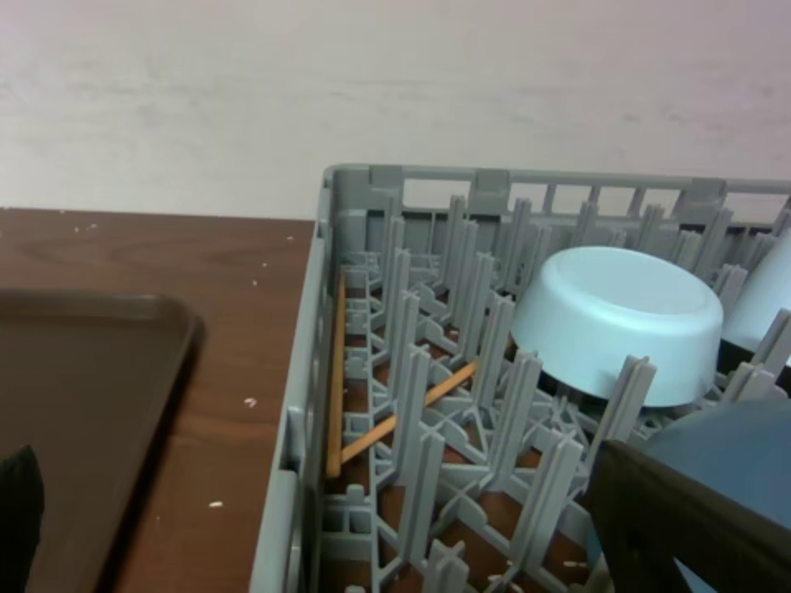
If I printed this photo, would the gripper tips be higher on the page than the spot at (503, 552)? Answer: Yes
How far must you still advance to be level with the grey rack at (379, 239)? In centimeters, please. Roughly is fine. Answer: Approximately 41 cm
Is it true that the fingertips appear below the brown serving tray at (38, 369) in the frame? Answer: Yes
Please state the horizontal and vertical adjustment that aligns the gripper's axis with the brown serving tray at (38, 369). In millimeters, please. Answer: 200 mm to the left; 134 mm down
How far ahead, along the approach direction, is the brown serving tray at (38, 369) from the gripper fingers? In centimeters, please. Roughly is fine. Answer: Approximately 25 cm
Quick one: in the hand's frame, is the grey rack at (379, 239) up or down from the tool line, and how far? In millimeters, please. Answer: 92 mm down
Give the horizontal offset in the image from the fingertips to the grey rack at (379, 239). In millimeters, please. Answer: 55 mm to the right
